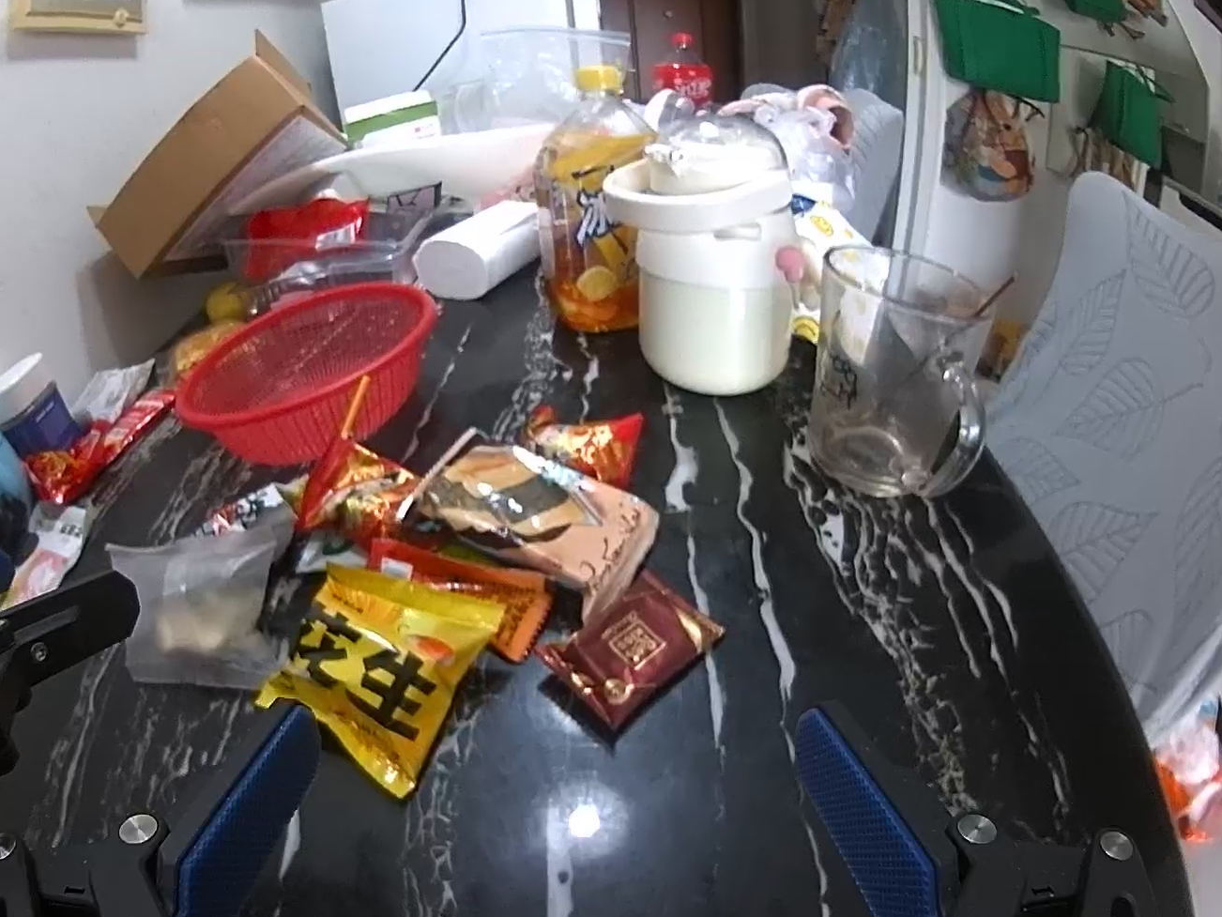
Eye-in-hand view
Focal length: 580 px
Query: Which image direction, right or left, takes a centred tool toward the yellow pack?
1. left 2. right
Result: 1
Query: If someone said the brown sachet at [632, 646] is to the right of the yellow pack in this photo, would they be right?
1. yes 2. no
Result: 1
